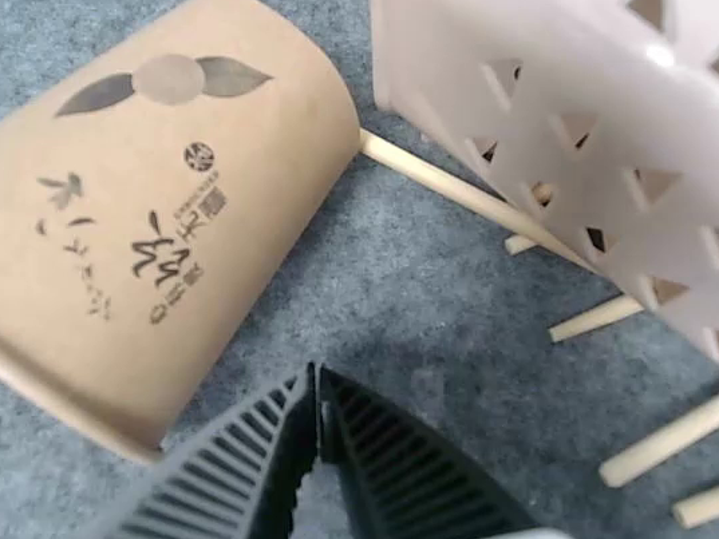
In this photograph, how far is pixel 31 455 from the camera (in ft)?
0.497

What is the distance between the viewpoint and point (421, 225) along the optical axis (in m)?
0.164

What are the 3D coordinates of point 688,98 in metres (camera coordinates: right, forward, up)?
(0.048, 0.087, 0.025)

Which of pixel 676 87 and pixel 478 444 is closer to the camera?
pixel 676 87

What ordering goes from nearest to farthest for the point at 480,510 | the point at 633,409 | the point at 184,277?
the point at 480,510, the point at 184,277, the point at 633,409

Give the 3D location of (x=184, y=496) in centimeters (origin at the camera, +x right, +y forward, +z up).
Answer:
(-2.4, 8.4, -3.2)

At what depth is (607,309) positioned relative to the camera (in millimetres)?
151

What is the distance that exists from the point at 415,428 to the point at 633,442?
72 mm

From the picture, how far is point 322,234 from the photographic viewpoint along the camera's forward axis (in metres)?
0.165

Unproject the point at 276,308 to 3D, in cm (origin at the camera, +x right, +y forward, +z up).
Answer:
(-2.2, 16.0, -1.0)

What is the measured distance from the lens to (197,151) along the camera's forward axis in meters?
0.114

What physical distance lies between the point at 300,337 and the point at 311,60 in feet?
0.225

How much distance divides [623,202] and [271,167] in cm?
6.9

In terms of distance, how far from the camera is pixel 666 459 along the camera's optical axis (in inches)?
5.62

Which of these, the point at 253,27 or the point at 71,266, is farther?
the point at 253,27

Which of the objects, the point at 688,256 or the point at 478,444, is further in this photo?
the point at 478,444

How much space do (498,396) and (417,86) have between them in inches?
3.07

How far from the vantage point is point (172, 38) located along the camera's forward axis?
4.82 inches

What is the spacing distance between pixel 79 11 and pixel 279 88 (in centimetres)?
11.0

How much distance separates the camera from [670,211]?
107mm

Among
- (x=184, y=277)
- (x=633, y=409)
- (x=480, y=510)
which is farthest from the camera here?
(x=633, y=409)

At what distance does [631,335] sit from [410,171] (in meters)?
0.070

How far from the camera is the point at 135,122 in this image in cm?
11.1
